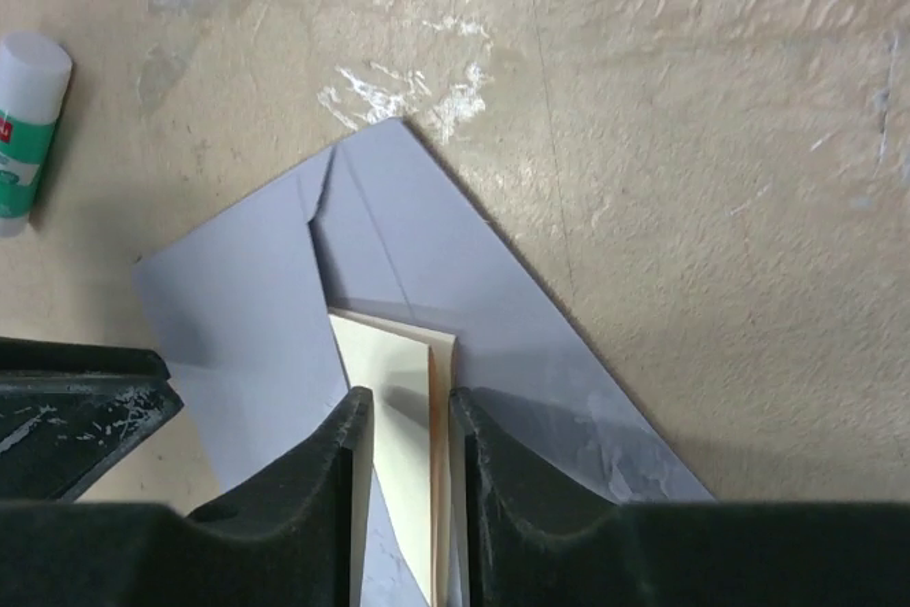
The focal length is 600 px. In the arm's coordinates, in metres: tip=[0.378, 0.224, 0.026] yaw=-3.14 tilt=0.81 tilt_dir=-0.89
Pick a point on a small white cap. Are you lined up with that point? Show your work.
Small white cap: at (32, 67)
Where the gripper would land if lowered straight down: (430, 429)
Offset right in the picture ≈ -0.133 m
Offset up in the picture ≈ 0.100 m
Picture right, in the arm's axes = (cos(yaw), sin(yaw)) = (cos(-3.14), sin(-3.14)) = (-1.000, -0.002)
Picture up, in the arm's axes = (-sin(yaw), cos(yaw)) = (0.002, -1.000)
Move = offset right × picture right + offset up × picture up = -0.133 × (-1.000, -0.002) + 0.100 × (0.002, -1.000) = (0.133, -0.100) m
Target = tip + move = (0.378, 0.224) + (0.133, -0.100) = (0.511, 0.124) m
Length of the move = √(0.133² + (-0.100)²) = 0.166 m
Lined up (within 0.02 m)? 0.166 ≥ 0.02, so no
